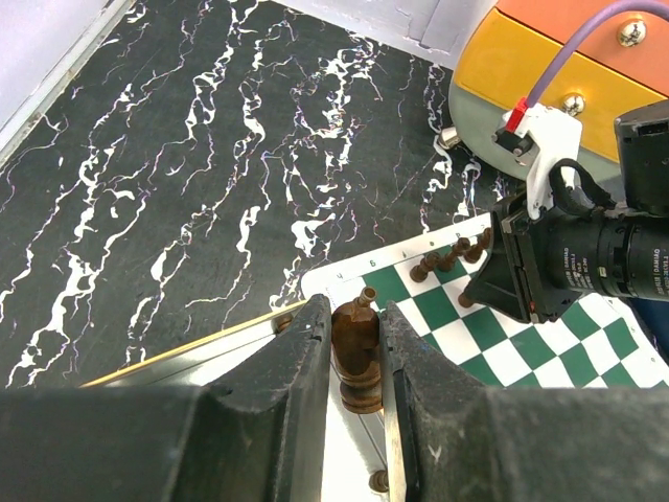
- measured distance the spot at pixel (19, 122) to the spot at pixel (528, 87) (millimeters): 470
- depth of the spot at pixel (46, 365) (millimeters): 323
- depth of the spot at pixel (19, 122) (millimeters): 417
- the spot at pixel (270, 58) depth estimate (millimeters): 547
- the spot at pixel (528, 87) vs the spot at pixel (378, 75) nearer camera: spot at pixel (528, 87)
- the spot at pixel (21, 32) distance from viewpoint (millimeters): 445
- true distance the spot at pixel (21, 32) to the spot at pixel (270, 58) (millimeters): 244
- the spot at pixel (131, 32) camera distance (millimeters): 508
